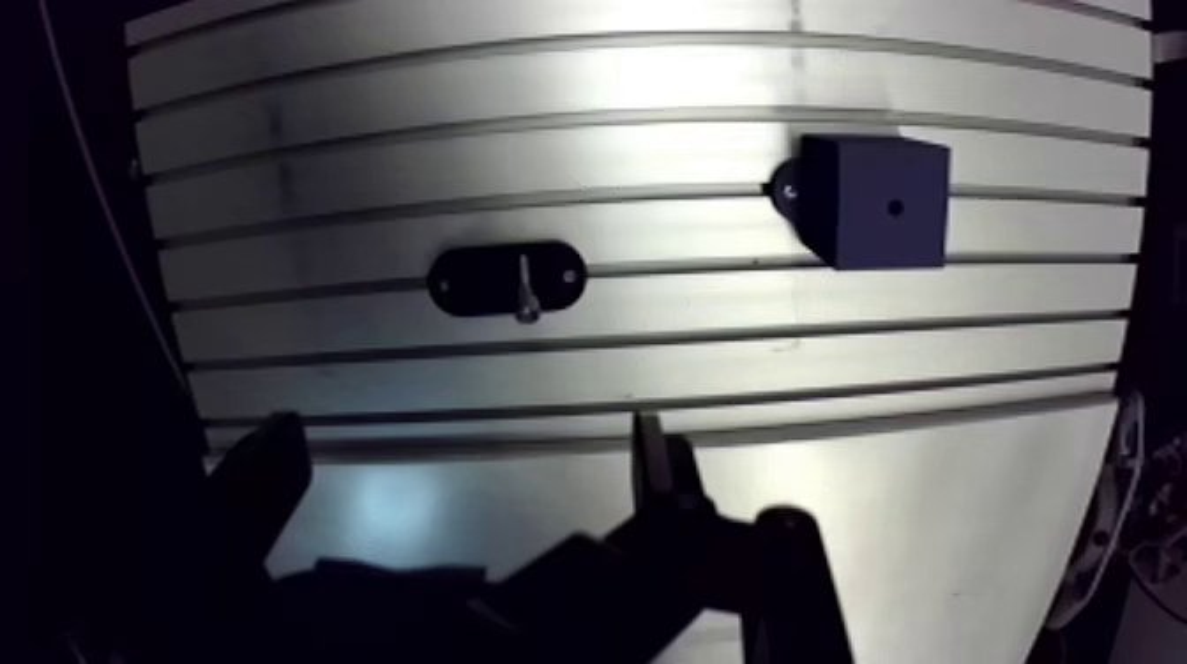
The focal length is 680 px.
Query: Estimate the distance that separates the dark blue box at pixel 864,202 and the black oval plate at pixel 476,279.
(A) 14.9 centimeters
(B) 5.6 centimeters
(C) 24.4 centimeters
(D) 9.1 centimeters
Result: C
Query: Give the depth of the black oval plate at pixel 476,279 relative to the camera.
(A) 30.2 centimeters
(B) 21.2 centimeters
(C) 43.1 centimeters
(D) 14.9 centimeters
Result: C
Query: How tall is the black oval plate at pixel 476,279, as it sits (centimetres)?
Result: 1.8 centimeters
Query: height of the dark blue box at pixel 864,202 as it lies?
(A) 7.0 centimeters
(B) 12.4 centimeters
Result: A
